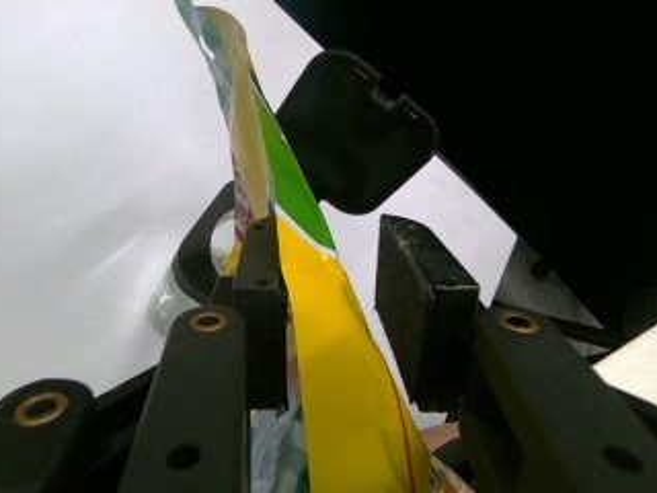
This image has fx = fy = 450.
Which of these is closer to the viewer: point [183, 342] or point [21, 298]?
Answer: point [183, 342]
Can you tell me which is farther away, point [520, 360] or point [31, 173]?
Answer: point [31, 173]
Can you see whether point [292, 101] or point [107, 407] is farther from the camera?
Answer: point [292, 101]
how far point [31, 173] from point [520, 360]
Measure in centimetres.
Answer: 29.2 centimeters
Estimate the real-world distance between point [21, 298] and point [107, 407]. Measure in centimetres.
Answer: 21.3 centimeters
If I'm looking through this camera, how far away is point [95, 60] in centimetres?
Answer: 31.6 centimeters
